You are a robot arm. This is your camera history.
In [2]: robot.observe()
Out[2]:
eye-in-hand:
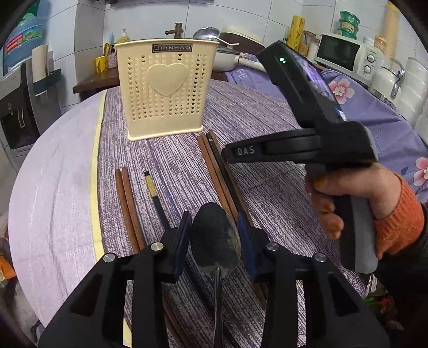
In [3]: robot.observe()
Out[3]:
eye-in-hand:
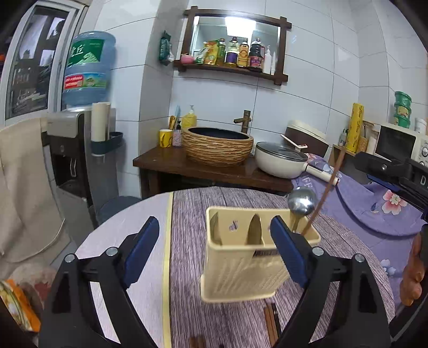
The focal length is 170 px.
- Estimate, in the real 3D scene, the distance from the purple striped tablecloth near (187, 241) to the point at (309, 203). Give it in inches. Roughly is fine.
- 10 inches.
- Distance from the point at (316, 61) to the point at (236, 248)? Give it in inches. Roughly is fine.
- 53 inches.
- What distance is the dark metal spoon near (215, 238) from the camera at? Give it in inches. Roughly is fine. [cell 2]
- 4 inches.
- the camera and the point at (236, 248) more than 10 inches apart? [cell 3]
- No.
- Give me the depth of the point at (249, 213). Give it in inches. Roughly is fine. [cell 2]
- 7 inches.
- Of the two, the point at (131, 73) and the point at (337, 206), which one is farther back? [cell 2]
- The point at (131, 73).
